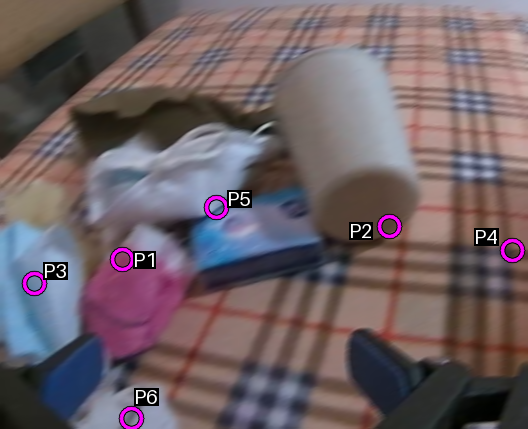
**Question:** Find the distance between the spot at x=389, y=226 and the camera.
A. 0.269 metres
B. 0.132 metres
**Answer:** A.

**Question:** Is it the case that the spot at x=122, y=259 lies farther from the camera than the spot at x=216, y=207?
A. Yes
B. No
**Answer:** B.

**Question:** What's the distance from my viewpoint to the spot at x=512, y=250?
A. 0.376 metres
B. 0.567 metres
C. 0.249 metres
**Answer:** C.

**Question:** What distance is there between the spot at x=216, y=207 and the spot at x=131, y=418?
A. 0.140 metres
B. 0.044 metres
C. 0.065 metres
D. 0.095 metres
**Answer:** A.

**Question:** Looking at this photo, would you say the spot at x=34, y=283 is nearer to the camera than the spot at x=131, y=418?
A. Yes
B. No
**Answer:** B.

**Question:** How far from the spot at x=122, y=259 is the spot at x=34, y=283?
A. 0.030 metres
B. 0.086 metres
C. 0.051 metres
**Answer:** C.

